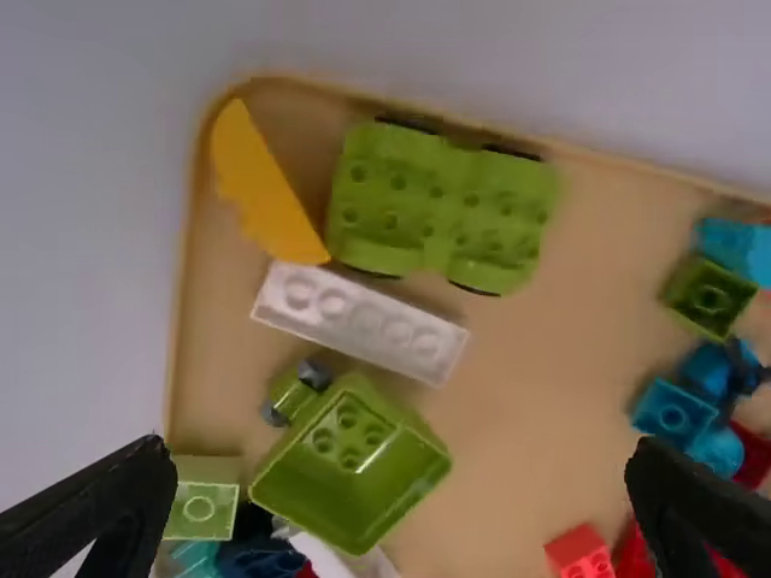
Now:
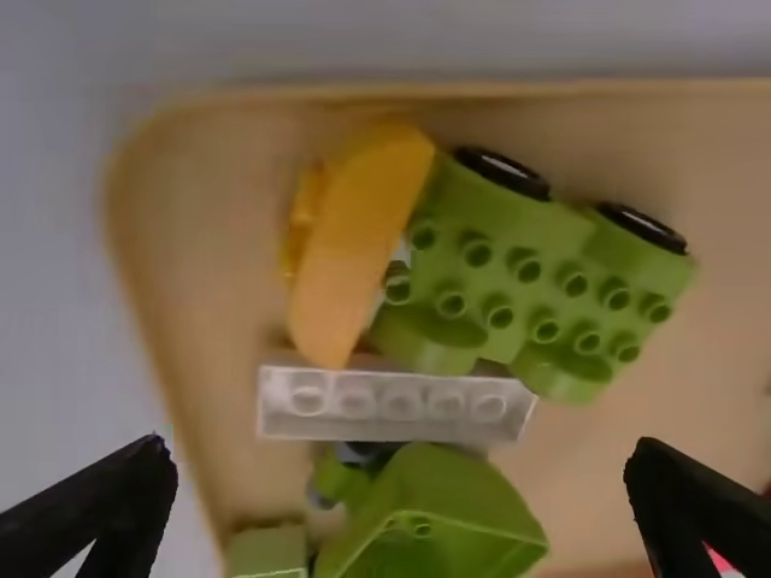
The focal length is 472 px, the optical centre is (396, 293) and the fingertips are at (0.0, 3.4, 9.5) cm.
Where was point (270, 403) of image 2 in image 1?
[267, 296]
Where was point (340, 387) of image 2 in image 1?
[322, 300]
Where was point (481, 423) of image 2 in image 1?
[418, 365]
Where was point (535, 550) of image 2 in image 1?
[443, 467]
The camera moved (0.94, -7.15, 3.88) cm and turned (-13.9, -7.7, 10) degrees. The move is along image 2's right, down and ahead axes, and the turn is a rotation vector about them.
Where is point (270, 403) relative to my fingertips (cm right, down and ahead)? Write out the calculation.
In image 1: (267, 296)
Lens distortion: small
Corrected for the turn = (267, 296) rotated by (13.9, 7.7, -10) degrees = (323, 198)
Disparity in y = 198 - 403 = -205 px
Pixels from centre = 198 - 293 = -95 px
Depth = (focal length * move down - pixels from centre * move ahead) / disparity = (472 * (-7.15) - (-95) * 3.88) / (-205) = (-3374.8 - (-368.6)) / (-205) = -3006.2 / (-205) = 14.7 cm
Right of the camera = (x - centre x) * depth / focal length = (270 - 396) * 14.7 / 472 = -3.9 cm
Down from the camera = (y - centre y) * depth / focal length = (403 - 293) * 14.7 / 472 = 3.4 cm
From the fingertips = (right, down, depth) - fingertips = (-3.9, 3.4, 14.7) - (0.0, 3.4, 9.5) = (-3.9, 0.0, 5.2) cm
Between the fingers? no
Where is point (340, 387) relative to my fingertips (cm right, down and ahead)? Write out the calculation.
In image 1: (322, 300)
Lens distortion: small
Corrected for the turn = (322, 300) rotated by (13.9, 7.7, -10) degrees = (377, 192)
Disparity in y = 192 - 387 = -195 px
Pixels from centre = 192 - 293 = -101 px
Depth = (focal length * move down - pixels from centre * move ahead) / disparity = (472 * (-7.15) - (-101) * 3.88) / (-195) = (-3374.8 - (-391.88)) / (-195) = -2982.92 / (-195) = 15.3 cm
Right of the camera = (x - centre x) * depth / focal length = (340 - 396) * 15.3 / 472 = -1.8 cm
Down from the camera = (y - centre y) * depth / focal length = (387 - 293) * 15.3 / 472 = 3.0 cm
From the fingertips = (right, down, depth) - fingertips = (-1.8, 3.0, 15.3) - (0.0, 3.4, 9.5) = (-1.8, -0.4, 5.8) cm
Between the fingers? no
